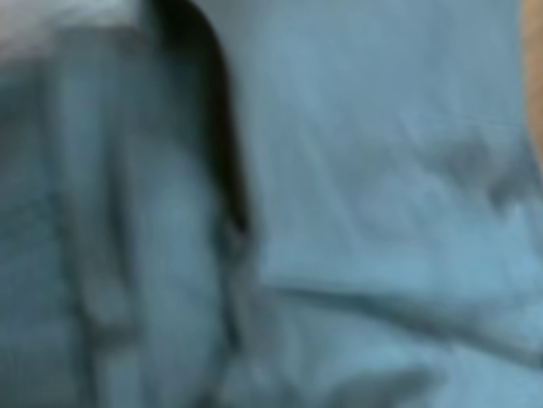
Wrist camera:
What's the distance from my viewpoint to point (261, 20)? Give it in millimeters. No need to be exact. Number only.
203
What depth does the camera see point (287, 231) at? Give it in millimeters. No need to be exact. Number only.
202
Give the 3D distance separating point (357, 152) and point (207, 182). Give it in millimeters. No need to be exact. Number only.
48
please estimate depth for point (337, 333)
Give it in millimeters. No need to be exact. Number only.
206
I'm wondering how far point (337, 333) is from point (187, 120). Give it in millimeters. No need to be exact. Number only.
81
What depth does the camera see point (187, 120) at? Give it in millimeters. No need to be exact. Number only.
206
